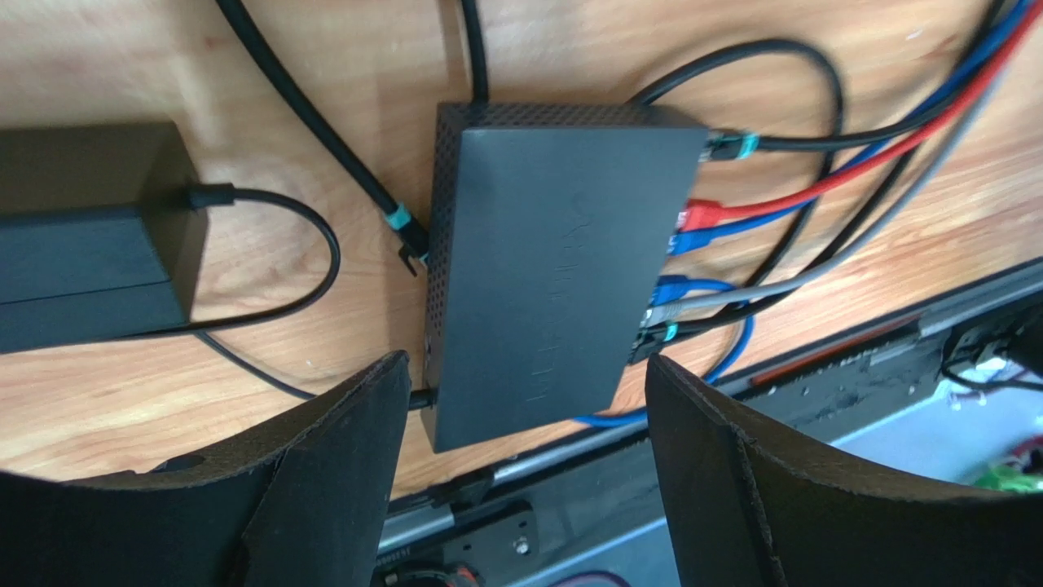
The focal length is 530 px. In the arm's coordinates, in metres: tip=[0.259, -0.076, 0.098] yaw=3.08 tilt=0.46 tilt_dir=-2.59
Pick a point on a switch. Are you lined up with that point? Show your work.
Switch: at (551, 244)
Going straight down, the gripper lands at: (468, 264)
Error right in the picture ≈ 0.033 m
Error up in the picture ≈ 0.002 m
Picture right, in the arm's axes = (cos(yaw), sin(yaw)) = (cos(3.08), sin(3.08)) = (-0.998, 0.062)
Picture up, in the arm's axes = (-sin(yaw), cos(yaw)) = (-0.062, -0.998)
Move = error right · picture right + error up · picture up = 0.033 · (-0.998, 0.062) + 0.002 · (-0.062, -0.998) = (-0.033, 0.000) m
Target = tip + move = (0.259, -0.076) + (-0.033, 0.000) = (0.226, -0.076) m
Distance to move = √((-0.033)² + 0.000²) = 0.033 m
Lined up (within 0.02 m)? 0.033 ≥ 0.02, so no
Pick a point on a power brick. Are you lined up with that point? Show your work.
Power brick: at (86, 233)
Going straight down, the gripper lands at: (468, 264)
Error right in the picture ≈ -0.098 m
Error up in the picture ≈ 0.042 m
Picture right, in the arm's axes = (cos(yaw), sin(yaw)) = (cos(3.08), sin(3.08)) = (-0.998, 0.062)
Picture up, in the arm's axes = (-sin(yaw), cos(yaw)) = (-0.062, -0.998)
Move = error right · picture right + error up · picture up = -0.098 · (-0.998, 0.062) + 0.042 · (-0.062, -0.998) = (0.095, -0.048) m
Target = tip + move = (0.259, -0.076) + (0.095, -0.048) = (0.354, -0.124) m
Distance to move = √(0.095² + (-0.048)²) = 0.106 m
Lined up (within 0.02 m)? 0.106 ≥ 0.02, so no
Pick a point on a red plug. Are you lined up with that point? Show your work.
Red plug: at (700, 218)
Going straight down, the gripper lands at: (468, 264)
Error right in the picture ≈ 0.120 m
Error up in the picture ≈ -0.012 m (measured in the arm's xy plane; from this camera angle, the point appears above the landing spot)
Picture right, in the arm's axes = (cos(yaw), sin(yaw)) = (cos(3.08), sin(3.08)) = (-0.998, 0.062)
Picture up, in the arm's axes = (-sin(yaw), cos(yaw)) = (-0.062, -0.998)
Move = error right · picture right + error up · picture up = 0.120 · (-0.998, 0.062) + (-0.012) · (-0.062, -0.998) = (-0.119, 0.019) m
Target = tip + move = (0.259, -0.076) + (-0.119, 0.019) = (0.140, -0.057) m
Distance to move = √((-0.119)² + 0.019²) = 0.121 m
Lined up (within 0.02 m)? 0.121 ≥ 0.02, so no
